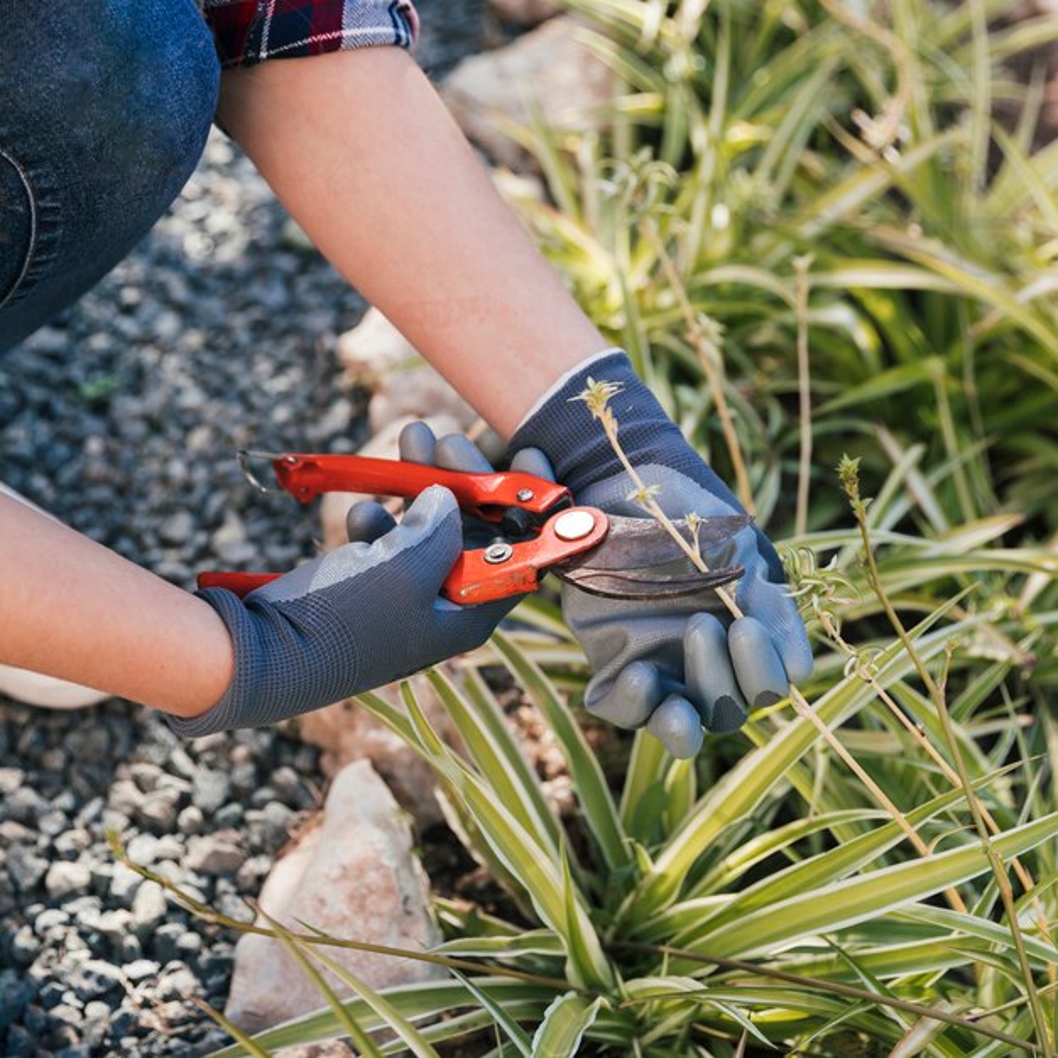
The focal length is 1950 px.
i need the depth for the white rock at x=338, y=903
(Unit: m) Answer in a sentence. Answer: The camera is separated from the white rock at x=338, y=903 by 0.861 m.
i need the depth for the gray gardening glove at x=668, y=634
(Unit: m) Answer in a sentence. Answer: The camera is separated from the gray gardening glove at x=668, y=634 by 0.797 m.
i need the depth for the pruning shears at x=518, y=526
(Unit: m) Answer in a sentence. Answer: The camera is separated from the pruning shears at x=518, y=526 by 0.834 m.
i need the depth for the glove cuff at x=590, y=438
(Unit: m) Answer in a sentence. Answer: The camera is separated from the glove cuff at x=590, y=438 by 0.849 m.
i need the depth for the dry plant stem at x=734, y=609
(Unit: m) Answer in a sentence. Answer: The camera is separated from the dry plant stem at x=734, y=609 by 0.727 m.
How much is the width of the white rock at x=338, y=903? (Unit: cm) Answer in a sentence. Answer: The white rock at x=338, y=903 is roughly 11.5 cm across.
